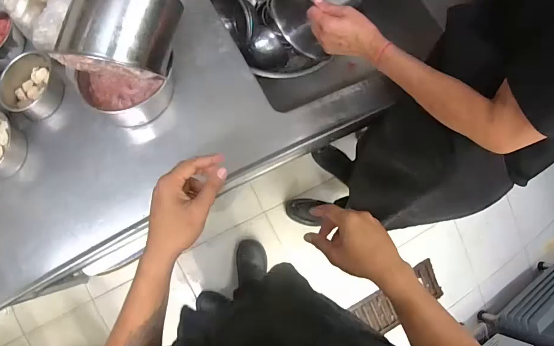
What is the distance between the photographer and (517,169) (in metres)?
0.554

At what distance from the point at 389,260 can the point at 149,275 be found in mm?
298

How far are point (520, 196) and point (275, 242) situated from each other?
54.42 inches

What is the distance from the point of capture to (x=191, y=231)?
40.4 centimetres

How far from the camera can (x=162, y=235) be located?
1.293 feet

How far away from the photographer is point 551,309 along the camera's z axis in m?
1.183

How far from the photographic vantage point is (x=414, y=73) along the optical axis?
0.505 meters

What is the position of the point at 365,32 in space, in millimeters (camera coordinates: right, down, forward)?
(137, -224, 536)

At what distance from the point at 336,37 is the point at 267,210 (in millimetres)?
1012

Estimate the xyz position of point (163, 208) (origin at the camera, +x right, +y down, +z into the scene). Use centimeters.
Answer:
(-12.9, 3.8, 40.2)

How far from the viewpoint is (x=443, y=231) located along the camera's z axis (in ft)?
5.169

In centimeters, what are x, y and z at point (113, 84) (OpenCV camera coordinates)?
(-30.2, -17.4, 62.7)

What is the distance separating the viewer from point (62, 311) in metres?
1.290

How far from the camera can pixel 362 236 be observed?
0.458 metres

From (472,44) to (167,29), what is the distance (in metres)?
0.444

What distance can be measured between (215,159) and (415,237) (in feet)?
4.347

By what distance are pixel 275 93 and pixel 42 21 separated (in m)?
0.642

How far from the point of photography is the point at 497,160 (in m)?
0.551
